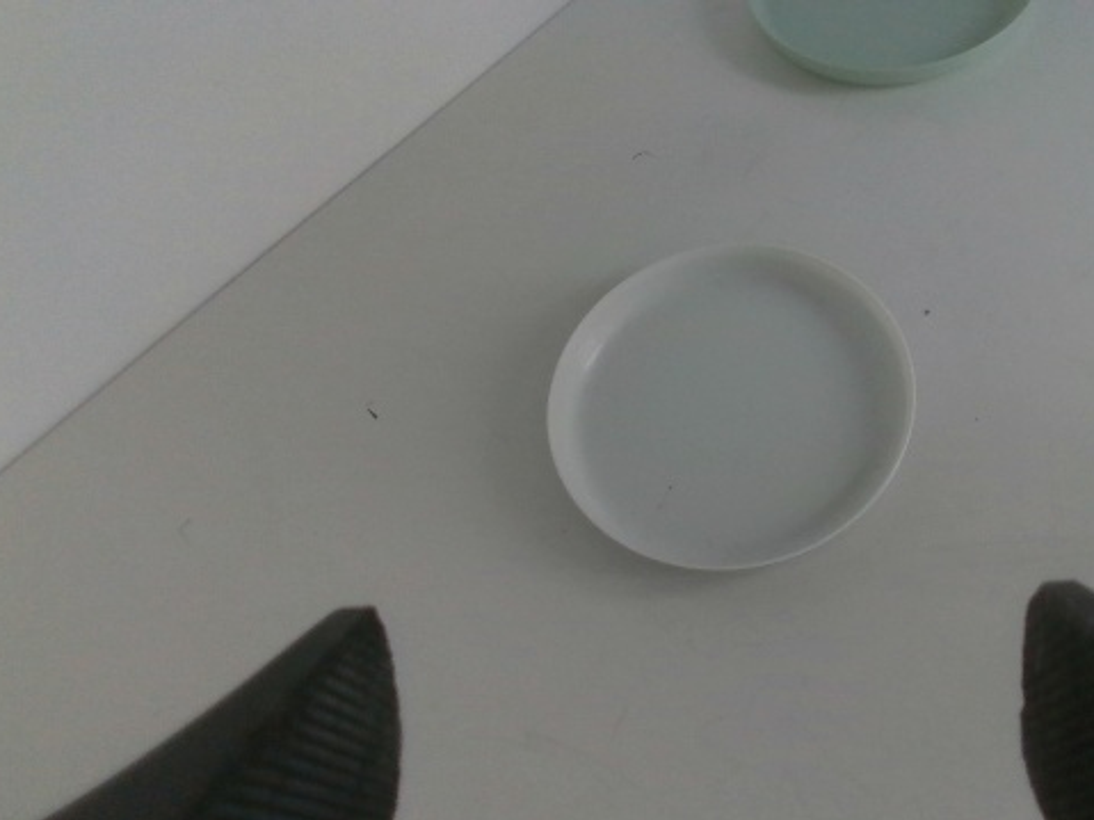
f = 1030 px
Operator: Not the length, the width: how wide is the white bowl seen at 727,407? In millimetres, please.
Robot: roughly 190 millimeters
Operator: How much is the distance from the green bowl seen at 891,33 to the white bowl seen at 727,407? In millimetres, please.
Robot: It's about 300 millimeters.
